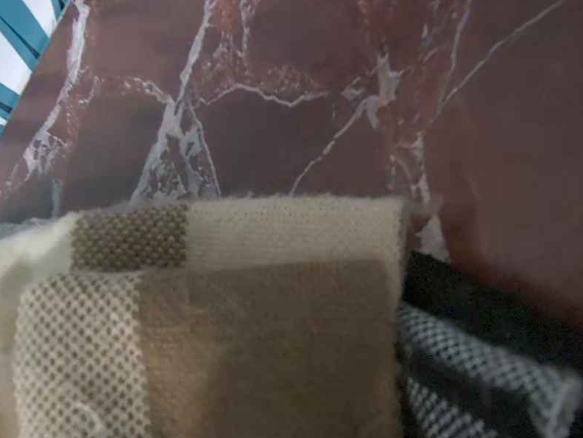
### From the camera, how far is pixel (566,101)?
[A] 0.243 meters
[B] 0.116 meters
[B] 0.116 meters

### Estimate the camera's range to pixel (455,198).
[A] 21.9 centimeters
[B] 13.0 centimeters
[B] 13.0 centimeters

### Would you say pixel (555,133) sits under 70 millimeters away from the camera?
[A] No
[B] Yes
[A] No

